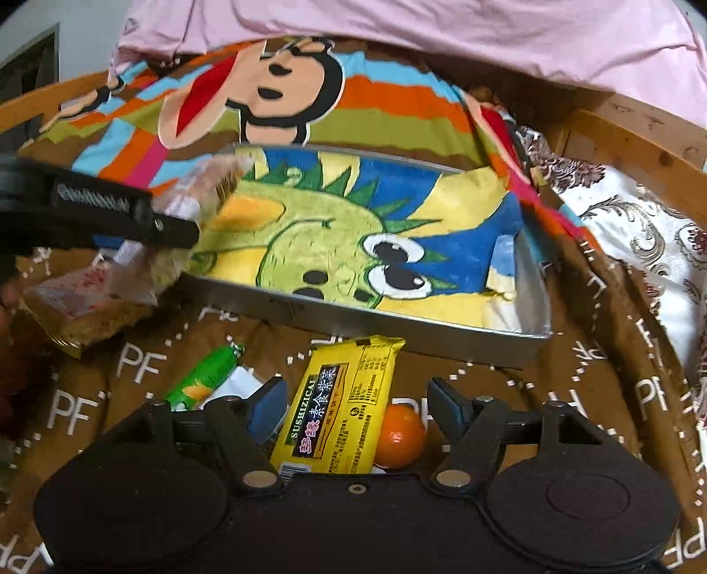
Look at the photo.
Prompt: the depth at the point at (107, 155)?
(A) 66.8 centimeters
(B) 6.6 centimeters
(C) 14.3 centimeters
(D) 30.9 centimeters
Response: (D)

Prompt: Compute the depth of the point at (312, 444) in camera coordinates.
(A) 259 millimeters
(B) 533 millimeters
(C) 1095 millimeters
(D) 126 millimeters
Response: (D)

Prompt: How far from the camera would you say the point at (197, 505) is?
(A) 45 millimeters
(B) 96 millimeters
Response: (A)

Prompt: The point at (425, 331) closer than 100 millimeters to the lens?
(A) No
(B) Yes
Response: (A)

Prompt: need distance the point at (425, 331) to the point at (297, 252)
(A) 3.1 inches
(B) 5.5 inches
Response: (B)

